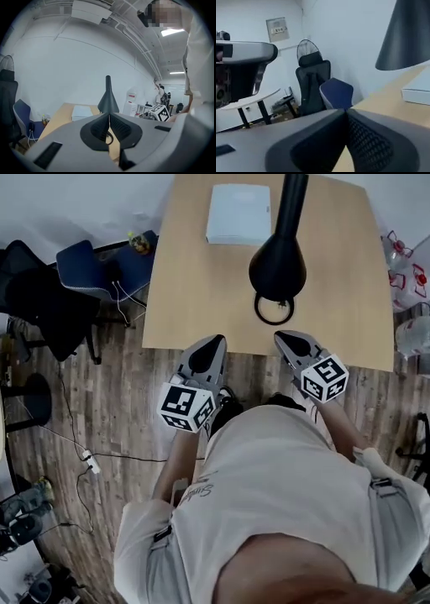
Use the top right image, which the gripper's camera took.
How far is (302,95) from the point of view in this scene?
5.211 ft

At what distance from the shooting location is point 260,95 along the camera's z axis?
1898 millimetres

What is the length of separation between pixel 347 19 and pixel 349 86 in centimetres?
86.6

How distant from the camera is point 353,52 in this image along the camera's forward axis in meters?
1.61

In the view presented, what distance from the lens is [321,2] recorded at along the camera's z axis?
1.87 m

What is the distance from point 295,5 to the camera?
2742 mm

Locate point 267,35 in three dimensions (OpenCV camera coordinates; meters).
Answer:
(-1.277, -1.040, 2.639)

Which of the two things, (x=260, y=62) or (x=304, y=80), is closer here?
(x=260, y=62)

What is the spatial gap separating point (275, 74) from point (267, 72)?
183 millimetres

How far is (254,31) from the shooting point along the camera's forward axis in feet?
8.23

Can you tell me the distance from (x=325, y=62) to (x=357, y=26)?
2.040 feet

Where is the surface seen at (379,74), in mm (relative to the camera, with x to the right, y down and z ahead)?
(632, -111, 1343)

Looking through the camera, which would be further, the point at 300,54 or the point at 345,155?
the point at 300,54

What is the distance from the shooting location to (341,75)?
7.157 ft

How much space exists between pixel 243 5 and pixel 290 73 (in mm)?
1864

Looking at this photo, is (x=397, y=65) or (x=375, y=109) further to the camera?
(x=375, y=109)

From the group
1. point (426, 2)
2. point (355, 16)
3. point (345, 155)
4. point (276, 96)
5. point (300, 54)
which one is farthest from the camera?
point (276, 96)

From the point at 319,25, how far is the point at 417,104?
222.7cm

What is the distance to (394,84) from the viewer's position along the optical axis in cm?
73.8

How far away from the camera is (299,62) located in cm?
173.8

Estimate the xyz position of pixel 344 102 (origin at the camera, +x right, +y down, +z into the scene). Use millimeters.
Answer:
(194, 159, 1200)

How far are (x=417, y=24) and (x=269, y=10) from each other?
3215 millimetres

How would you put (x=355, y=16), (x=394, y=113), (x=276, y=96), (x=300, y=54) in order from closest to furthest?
(x=394, y=113), (x=355, y=16), (x=300, y=54), (x=276, y=96)
